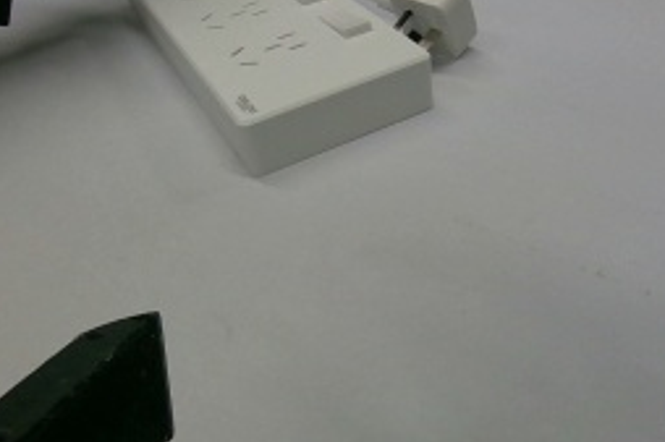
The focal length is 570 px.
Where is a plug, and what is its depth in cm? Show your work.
Location: (433, 9)
Edges: (399, 19), (475, 19)
Size in the image = 475 − 399 = 76 px
Real size ≈ 3.5 cm
Depth = focal length × real size ÷ size in the image = 570 × 3.5 ÷ 76 = 26.2 cm
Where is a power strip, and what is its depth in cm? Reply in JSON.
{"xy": [302, 74], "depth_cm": 22.9}
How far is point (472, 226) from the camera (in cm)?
19.8
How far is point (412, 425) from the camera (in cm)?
15.1
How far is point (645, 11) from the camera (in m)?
0.289
